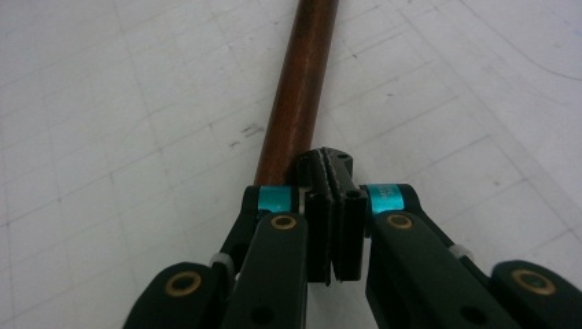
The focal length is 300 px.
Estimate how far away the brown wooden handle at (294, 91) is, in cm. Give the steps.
Real size: about 1.4 cm
Opposite edges: (277, 87), (318, 98)
Size in pixels = sqrt((318 - 277)^2 + (98 - 87)^2) = 42 px
Distance = focal length * real size / size in pixels = 300 * 1.4 / 42 = 10.0 cm
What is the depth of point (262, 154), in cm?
9.5
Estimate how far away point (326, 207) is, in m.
0.071
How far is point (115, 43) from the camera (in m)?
0.154
